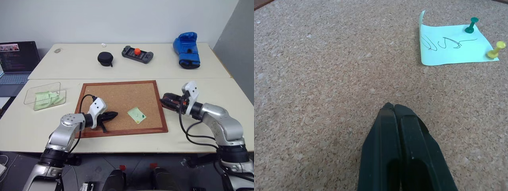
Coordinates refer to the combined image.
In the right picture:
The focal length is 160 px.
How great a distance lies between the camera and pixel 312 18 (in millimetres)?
159

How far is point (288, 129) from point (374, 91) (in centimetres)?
6.2

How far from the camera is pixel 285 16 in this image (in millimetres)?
161

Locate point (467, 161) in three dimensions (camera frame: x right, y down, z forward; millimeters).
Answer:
(51, 39, 90)

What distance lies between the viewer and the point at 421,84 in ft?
0.389

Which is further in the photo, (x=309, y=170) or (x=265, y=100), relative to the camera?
(x=265, y=100)

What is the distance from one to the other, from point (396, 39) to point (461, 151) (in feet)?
0.349

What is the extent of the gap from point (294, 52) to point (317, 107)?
0.205 ft

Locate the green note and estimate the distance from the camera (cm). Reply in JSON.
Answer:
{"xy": [452, 44], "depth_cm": 14.2}

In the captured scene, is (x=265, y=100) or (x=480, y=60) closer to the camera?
(x=265, y=100)

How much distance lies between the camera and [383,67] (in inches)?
4.99

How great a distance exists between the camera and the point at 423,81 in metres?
0.120

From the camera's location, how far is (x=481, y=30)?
15.5 centimetres

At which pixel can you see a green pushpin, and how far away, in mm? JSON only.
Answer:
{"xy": [470, 25], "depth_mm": 146}

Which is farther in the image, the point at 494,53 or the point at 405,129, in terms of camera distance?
the point at 494,53

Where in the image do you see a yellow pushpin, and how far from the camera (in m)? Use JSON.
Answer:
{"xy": [496, 49], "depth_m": 0.125}

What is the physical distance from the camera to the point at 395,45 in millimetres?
141

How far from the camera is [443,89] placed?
0.117 meters

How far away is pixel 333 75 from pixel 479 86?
0.114 m

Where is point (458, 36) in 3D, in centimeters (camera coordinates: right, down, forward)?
(7.5, -5.8, 14.8)
